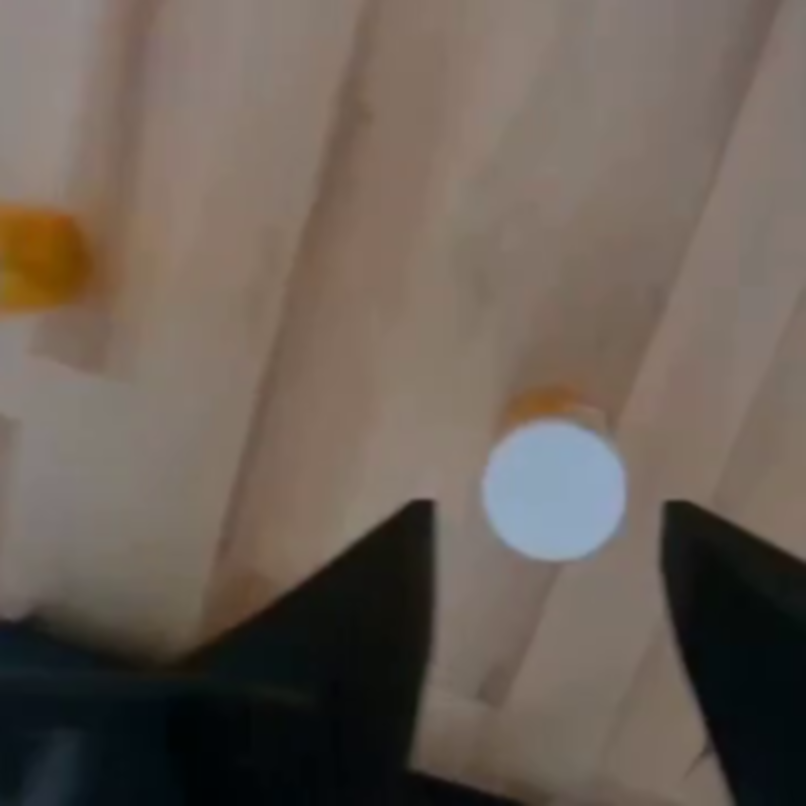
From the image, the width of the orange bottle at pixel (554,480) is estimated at four centimetres.
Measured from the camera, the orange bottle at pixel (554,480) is twenty-two centimetres away.
